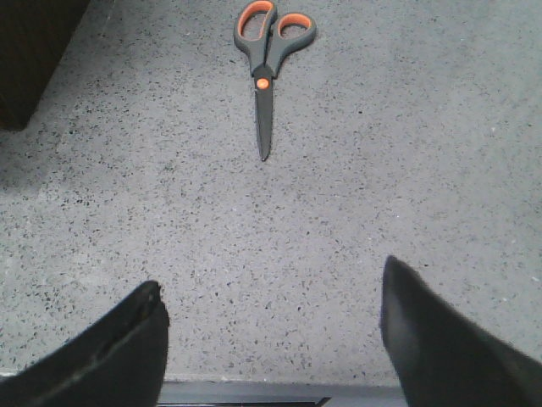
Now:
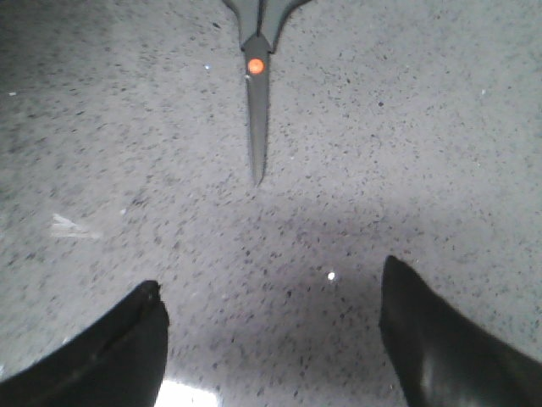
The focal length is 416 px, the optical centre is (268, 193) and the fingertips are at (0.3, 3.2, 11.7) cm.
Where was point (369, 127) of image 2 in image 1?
[352, 126]
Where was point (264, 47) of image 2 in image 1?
[269, 73]
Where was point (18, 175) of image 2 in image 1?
[74, 147]
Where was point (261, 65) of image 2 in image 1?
[267, 83]
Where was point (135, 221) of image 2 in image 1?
[166, 181]
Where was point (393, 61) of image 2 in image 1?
[368, 86]
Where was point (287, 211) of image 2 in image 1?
[288, 178]
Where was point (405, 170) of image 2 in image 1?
[382, 154]
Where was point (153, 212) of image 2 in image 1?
[180, 175]
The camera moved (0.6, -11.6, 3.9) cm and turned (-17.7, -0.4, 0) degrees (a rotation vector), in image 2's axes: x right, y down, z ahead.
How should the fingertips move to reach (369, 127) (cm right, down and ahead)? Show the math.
Match in image 1: (352, 126)
Lens distortion: small
Without the rotation = (352, 126) rotated by (17.7, 0.4, 0) degrees = (364, -18)
Parallax in y = -18 - 127 = -145 px
Pixels from centre = -18 - 193 = -211 px
Depth = (focal length * move down - pixels from centre * move ahead) / parallax = (416 * (-11.6) - (-211) * 3.9) / (-145) = (-4825.6 - (-822.9)) / (-145) = -4002.7 / (-145) = 27.6 cm
Right of the camera = (x - centre x) * depth / focal length = (369 - 268) * 27.6 / 416 = 6.7 cm
Down from the camera = (y - centre y) * depth / focal length = (127 - 193) * 27.6 / 416 = -4.4 cm
From the fingertips = (right, down, depth) - fingertips = (6.7, -4.4, 27.6) - (0.3, 3.2, 11.7) = (6.4, -7.6, 15.9) cm
Is that point where the fingertips would close? no
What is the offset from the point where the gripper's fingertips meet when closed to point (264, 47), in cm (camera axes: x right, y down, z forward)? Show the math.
Match in image 1: (269, 73)
Lens distortion: small
Without the rotation = (269, 73) rotated by (17.7, 0.4, 0) degrees = (272, -85)
Parallax in y = -85 - 47 = -132 px
Pixels from centre = -85 - 193 = -278 px
Depth = (focal length * move down - pixels from centre * move ahead) / parallax = (416 * (-11.6) - (-278) * 3.9) / (-132) = (-4825.6 - (-1084.2)) / (-132) = -3741.4 / (-132) = 28.3 cm
Right of the camera = (x - centre x) * depth / focal length = (264 - 268) * 28.3 / 416 = -0.3 cm
Down from the camera = (y - centre y) * depth / focal length = (47 - 193) * 28.3 / 416 = -9.9 cm
From the fingertips = (right, down, depth) - fingertips = (-0.3, -9.9, 28.3) - (0.3, 3.2, 11.7) = (-0.6, -13.1, 16.6) cm
Is that point where the fingertips would close? no
